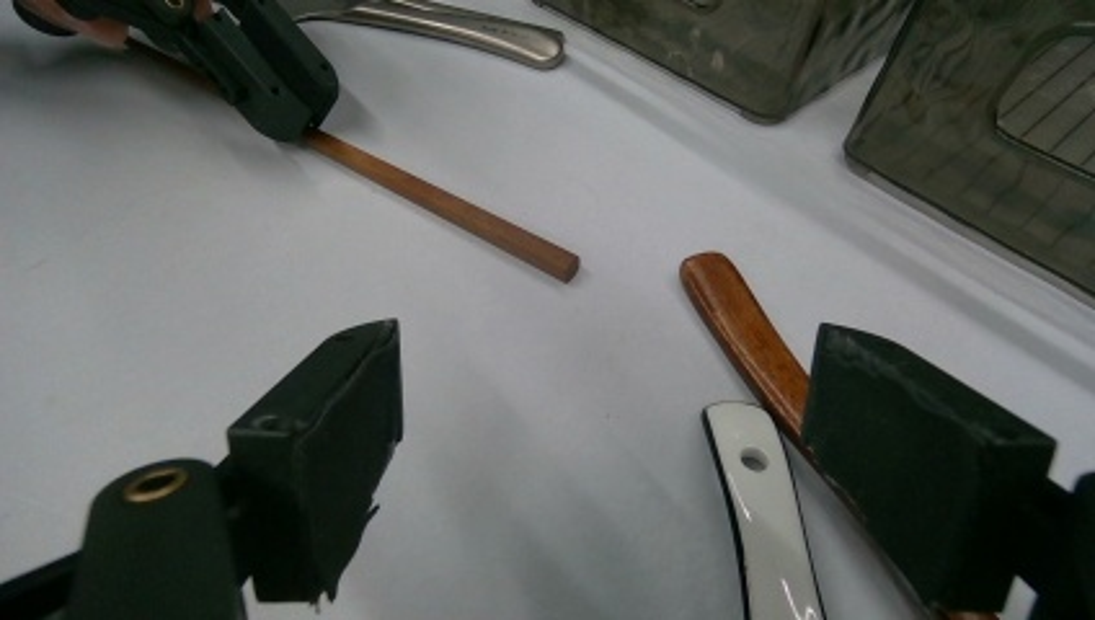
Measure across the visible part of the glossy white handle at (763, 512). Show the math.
Real size ≈ 1.4 cm
Endpoints: (731, 519), (797, 505)
Size in pixels = sqrt((797 - 731)^2 + (519 - 505)^2) = 67 px
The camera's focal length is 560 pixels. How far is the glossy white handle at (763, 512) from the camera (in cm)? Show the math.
Distance from the camera = focal length * real size / size in pixels = 560 * 1.4 / 67 = 11.7 cm
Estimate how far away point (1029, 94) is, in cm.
14.8
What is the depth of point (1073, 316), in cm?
15.8
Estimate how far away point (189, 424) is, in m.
0.14
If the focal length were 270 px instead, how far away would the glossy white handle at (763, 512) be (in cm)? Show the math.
Distance from the camera = focal length * real size / size in pixels = 270 * 1.4 / 67 = 5.6 cm
